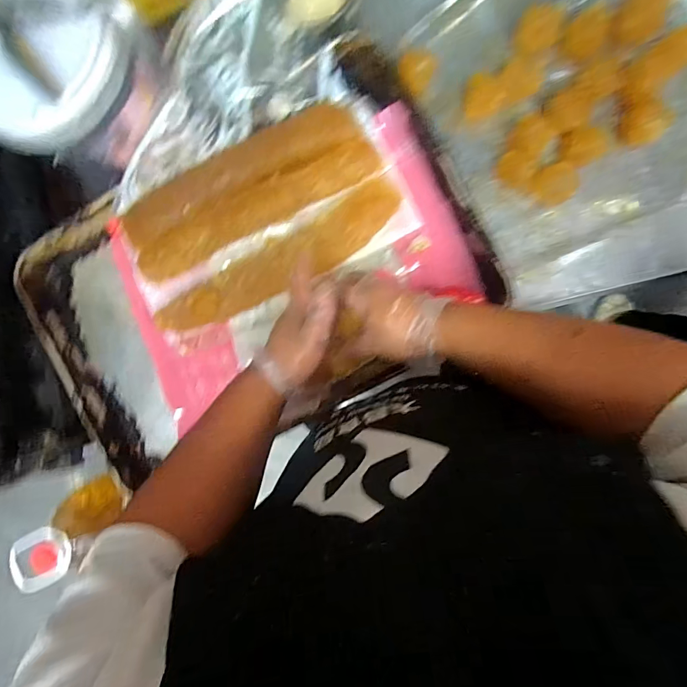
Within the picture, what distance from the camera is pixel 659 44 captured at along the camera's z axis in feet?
1.480

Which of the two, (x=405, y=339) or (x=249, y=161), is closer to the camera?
(x=405, y=339)

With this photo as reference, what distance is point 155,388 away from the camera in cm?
58.8

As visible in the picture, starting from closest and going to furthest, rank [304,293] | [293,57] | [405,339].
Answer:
[405,339] → [304,293] → [293,57]

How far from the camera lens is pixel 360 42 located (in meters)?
0.481

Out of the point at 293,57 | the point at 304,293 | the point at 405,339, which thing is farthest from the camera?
the point at 293,57

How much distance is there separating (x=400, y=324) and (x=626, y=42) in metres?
0.439

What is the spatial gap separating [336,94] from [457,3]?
0.170m

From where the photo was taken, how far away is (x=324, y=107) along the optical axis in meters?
0.500

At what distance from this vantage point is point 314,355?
0.397 m

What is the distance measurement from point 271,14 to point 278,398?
483mm

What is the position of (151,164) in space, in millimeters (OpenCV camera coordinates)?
(-243, -226, 488)

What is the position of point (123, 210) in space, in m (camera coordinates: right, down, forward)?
(-0.293, -0.177, 0.515)

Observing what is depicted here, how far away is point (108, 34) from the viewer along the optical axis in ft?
1.277

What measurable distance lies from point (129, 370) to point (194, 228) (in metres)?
0.245

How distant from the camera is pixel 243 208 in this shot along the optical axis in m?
0.510

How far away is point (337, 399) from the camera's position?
51.7 centimetres

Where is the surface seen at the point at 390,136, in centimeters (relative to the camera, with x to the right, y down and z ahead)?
(6.1, -26.8, 50.2)

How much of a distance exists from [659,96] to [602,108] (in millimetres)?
64

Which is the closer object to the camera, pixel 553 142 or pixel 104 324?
pixel 553 142

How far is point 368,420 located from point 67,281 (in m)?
0.550

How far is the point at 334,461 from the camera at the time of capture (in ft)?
0.944

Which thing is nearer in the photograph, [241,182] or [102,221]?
[241,182]
